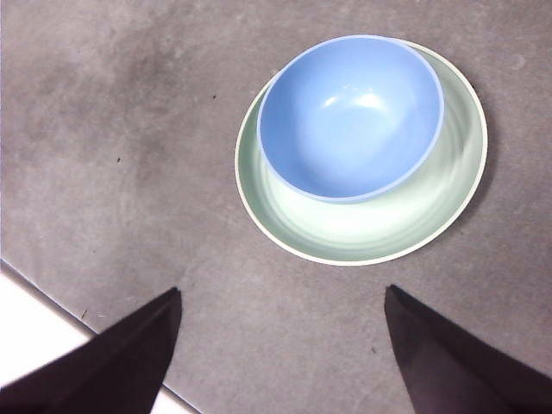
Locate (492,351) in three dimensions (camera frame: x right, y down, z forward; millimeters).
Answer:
(44, 31, 82)

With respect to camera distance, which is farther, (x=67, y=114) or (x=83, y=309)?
(x=67, y=114)

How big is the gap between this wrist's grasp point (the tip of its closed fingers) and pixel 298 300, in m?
0.198

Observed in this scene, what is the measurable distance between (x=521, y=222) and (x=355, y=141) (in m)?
0.142

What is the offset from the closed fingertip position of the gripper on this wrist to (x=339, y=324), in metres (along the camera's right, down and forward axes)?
(0.043, 0.062, 0.177)

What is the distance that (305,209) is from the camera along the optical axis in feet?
1.098

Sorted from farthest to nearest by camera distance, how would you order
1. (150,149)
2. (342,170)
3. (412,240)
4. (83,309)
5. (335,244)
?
1. (150,149)
2. (83,309)
3. (342,170)
4. (335,244)
5. (412,240)

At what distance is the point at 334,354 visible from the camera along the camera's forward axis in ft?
0.965

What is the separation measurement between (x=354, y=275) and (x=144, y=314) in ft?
0.749

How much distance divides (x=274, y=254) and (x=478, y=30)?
26.6cm

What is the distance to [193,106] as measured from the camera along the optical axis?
1.338 feet

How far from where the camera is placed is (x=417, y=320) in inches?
3.82

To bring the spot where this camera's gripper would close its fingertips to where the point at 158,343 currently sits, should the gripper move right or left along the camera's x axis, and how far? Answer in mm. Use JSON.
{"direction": "left", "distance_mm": 34}

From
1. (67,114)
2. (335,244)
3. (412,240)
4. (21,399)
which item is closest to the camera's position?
(21,399)

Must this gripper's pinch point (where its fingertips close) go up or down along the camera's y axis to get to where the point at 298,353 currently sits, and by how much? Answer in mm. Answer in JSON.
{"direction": "down", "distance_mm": 85}

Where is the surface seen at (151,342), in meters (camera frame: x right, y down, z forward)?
(-0.033, 0.035, 0.099)

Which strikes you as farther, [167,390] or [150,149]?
[150,149]

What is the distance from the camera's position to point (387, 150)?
1.086ft

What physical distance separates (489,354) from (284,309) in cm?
24.5

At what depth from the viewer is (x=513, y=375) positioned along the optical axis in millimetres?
73

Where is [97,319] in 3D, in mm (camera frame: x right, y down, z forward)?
(-171, 105, 362)

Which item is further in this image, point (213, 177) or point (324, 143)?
point (213, 177)

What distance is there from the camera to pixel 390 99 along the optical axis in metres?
0.342

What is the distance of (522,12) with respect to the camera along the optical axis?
13.25 inches

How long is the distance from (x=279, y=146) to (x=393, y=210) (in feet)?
0.351

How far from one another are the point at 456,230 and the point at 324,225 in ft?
0.331

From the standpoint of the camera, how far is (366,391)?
280mm
